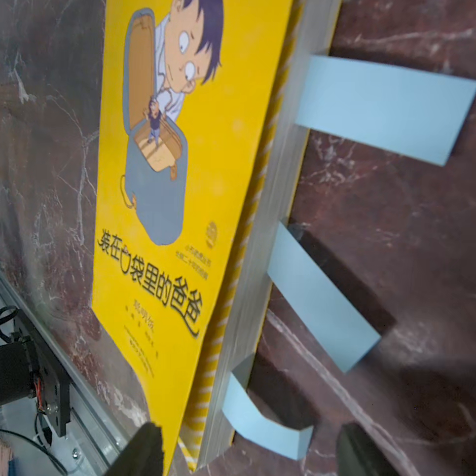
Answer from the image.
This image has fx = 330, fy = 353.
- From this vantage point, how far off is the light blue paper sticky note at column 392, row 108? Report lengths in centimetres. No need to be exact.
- 9 centimetres
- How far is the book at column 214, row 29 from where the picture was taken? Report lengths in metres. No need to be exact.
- 0.12 metres
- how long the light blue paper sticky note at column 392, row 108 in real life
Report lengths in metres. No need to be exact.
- 0.05 metres
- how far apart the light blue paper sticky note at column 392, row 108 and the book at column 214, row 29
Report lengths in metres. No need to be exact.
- 0.07 metres
